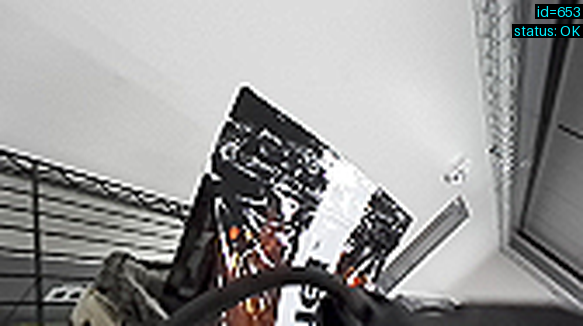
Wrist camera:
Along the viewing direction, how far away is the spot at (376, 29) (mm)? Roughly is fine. 706
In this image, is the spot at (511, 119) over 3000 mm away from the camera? no
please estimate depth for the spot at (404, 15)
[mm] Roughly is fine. 732
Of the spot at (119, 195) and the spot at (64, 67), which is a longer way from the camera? spot at (119, 195)
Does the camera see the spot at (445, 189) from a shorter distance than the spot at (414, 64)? no
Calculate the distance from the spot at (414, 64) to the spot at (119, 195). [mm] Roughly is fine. 789
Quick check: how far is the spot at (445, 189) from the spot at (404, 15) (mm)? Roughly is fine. 1007
